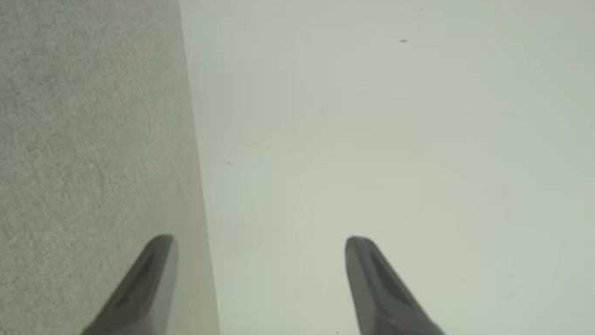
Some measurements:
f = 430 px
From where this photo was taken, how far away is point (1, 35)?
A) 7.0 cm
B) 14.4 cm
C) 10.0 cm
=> B
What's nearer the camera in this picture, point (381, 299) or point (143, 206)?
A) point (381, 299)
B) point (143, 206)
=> A
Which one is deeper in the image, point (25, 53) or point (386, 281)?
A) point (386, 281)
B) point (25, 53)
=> B
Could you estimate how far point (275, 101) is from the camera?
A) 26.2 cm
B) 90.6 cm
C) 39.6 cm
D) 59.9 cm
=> D
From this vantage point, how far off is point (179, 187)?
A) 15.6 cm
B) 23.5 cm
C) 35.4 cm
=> C
